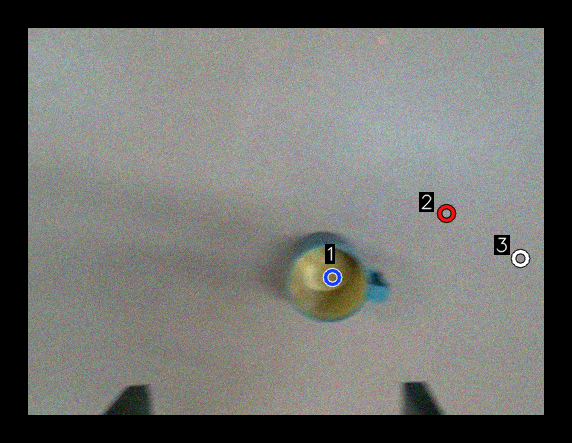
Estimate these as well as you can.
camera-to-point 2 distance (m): 0.497
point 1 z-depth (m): 0.512
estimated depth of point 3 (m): 0.497
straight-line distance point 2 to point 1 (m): 0.154
